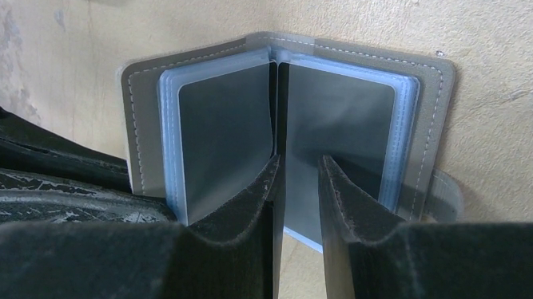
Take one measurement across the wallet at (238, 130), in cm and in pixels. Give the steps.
Actual size ≈ 11.0 cm
Edge pixels: (125, 112), (433, 162)
Apparent size = √((433 - 125)² + (162 - 112)²) = 312 px
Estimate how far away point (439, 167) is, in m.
0.134
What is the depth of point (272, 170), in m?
0.121
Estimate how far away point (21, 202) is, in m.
0.109
